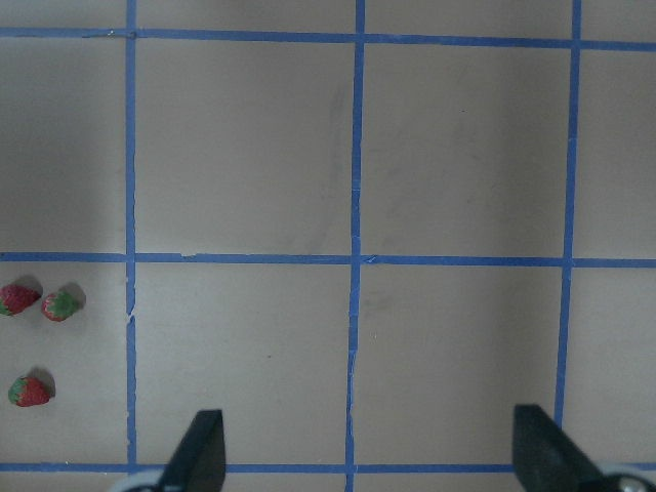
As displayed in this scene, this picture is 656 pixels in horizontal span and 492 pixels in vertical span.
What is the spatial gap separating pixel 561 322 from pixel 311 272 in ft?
0.94

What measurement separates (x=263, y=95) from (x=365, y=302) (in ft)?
0.82

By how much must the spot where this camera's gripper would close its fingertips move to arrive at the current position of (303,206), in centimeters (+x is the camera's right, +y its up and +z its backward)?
(-4.0, 10.2, -35.7)

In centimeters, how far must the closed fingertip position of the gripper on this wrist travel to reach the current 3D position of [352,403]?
39.2

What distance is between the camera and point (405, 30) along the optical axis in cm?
50.8

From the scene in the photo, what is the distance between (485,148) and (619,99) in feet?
0.52

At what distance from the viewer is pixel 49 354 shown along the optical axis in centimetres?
51.9

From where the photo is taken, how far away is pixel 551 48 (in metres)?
0.51

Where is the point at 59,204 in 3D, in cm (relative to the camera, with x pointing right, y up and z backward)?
(-28.9, 4.6, -51.0)

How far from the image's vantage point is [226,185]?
1.685 feet

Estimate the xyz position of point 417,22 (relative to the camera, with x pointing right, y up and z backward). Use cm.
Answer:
(9.4, 24.1, -50.8)

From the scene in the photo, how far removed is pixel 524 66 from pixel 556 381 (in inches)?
13.91

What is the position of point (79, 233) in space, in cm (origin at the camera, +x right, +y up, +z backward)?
(-26.9, 1.5, -51.2)

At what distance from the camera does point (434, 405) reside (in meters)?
0.54

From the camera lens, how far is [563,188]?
1.721 ft

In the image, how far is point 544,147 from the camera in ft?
1.71

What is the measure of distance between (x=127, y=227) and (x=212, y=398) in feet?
0.69

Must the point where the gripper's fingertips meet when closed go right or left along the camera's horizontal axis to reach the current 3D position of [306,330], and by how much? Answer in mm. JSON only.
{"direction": "left", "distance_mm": 37}

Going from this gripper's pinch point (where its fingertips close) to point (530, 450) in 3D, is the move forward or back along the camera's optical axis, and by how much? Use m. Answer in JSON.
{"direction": "back", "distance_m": 0.028}

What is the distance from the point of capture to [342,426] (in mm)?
536

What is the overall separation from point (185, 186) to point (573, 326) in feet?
1.50

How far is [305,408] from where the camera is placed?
1.748 feet
